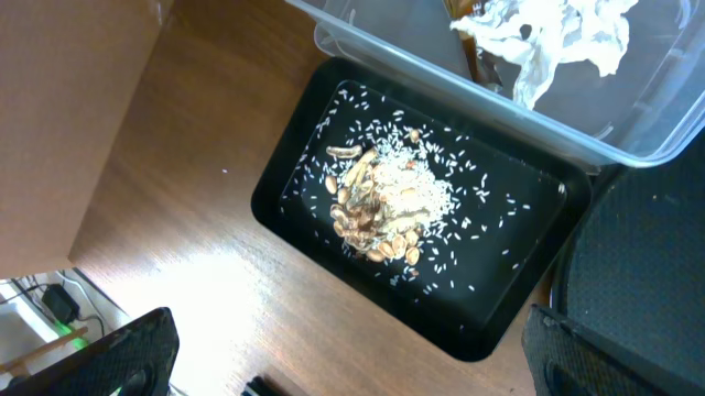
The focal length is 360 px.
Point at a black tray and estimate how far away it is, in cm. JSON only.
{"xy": [461, 315], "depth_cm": 34.1}
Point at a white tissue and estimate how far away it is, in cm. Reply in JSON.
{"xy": [578, 26], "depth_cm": 27.9}
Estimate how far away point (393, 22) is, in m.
0.37
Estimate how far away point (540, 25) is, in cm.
28.8
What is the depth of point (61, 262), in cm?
53.1
